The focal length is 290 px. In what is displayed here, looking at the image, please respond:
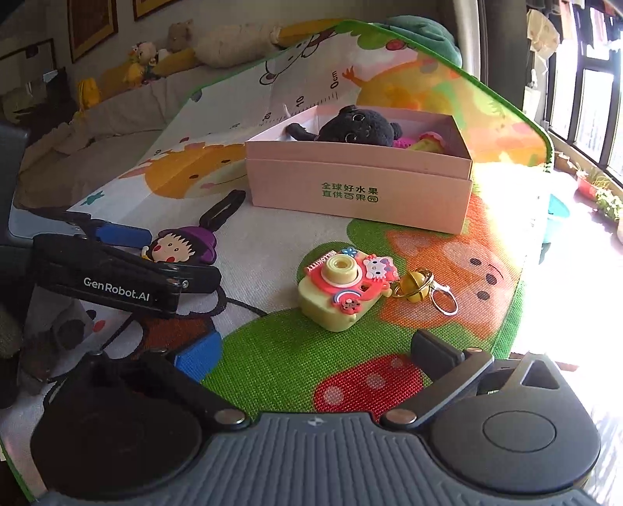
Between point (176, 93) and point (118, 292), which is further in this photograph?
point (176, 93)

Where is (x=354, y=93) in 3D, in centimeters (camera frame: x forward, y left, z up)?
(49.8, -7.8, 33.1)

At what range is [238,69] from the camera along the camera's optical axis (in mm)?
1036

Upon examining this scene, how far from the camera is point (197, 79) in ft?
3.653

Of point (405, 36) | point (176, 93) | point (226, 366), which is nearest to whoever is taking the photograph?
point (226, 366)

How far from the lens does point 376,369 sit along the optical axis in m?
0.143

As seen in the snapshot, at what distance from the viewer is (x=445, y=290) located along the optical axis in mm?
177

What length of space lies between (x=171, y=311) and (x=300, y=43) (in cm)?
81.2

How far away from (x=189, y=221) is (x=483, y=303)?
273 millimetres

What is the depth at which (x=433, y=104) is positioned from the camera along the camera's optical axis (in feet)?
1.341

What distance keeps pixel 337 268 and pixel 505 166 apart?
31.4cm

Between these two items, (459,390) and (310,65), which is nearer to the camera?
(459,390)

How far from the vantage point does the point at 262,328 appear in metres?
0.169

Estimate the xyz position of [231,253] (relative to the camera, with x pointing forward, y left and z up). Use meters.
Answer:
(0.231, 0.067, 0.008)

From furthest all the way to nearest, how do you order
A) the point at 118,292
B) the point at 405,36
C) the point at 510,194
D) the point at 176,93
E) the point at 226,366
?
the point at 176,93, the point at 405,36, the point at 510,194, the point at 226,366, the point at 118,292

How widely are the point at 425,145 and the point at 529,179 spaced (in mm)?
151

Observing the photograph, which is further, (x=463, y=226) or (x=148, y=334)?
(x=463, y=226)

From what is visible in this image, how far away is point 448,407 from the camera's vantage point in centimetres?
6.3

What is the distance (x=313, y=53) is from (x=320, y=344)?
2.305 ft

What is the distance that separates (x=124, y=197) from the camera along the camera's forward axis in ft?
1.130

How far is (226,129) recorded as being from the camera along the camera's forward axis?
27.92 inches

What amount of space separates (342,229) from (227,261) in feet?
0.321

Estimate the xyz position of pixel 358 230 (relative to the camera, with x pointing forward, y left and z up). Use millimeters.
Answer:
(241, -37, 27)
